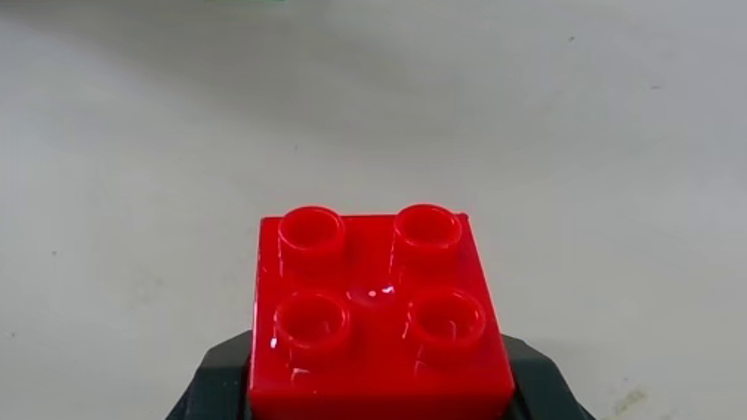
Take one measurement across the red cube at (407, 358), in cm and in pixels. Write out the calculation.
True size ≈ 3.0 cm
Edges: (252, 363), (507, 356)
Size in the image = √((507 − 252)² + (363 − 356)²) = 255 px
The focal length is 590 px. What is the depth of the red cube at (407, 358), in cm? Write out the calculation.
Distance = focal length × true size / size in the image = 590 × 3.0 / 255 = 6.9 cm
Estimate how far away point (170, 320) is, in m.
0.12
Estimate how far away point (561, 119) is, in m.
0.17
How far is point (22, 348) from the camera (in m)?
0.12
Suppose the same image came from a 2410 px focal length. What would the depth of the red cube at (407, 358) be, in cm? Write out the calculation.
Distance = focal length × true size / size in the image = 2410 × 3.0 / 255 = 28.4 cm
